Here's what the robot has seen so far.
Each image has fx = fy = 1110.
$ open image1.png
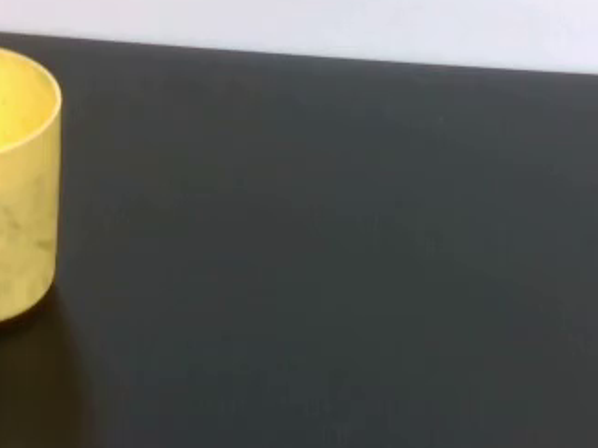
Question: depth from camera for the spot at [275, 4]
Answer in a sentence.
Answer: That's 696 millimetres.

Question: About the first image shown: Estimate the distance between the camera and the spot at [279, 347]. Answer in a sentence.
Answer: That's 467 millimetres.

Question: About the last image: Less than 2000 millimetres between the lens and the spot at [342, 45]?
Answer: yes

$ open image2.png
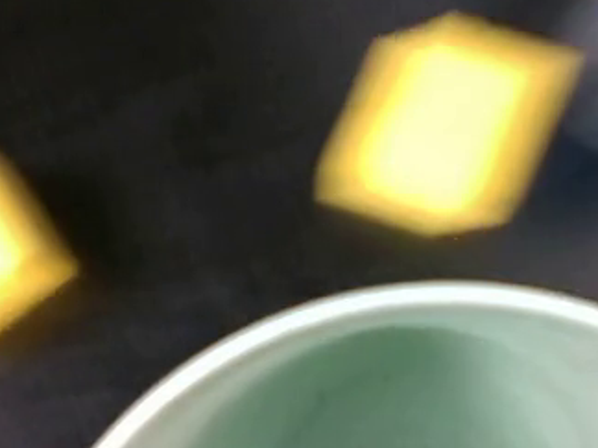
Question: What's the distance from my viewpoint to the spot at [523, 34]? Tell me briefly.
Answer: Estimated at 316 millimetres.

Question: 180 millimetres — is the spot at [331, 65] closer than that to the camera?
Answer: no

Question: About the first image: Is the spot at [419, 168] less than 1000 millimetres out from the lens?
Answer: yes

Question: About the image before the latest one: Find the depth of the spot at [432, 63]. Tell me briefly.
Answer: Roughly 680 millimetres from the viewpoint.

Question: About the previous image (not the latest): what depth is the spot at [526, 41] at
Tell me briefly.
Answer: Roughly 704 millimetres from the viewpoint.

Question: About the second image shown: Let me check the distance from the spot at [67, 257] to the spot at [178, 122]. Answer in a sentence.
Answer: It comes to 48 millimetres.

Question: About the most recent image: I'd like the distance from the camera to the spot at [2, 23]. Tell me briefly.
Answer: Estimated at 320 millimetres.

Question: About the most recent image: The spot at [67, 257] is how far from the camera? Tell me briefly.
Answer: Roughly 308 millimetres from the viewpoint.

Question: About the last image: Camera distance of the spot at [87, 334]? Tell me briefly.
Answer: 306 millimetres or so.

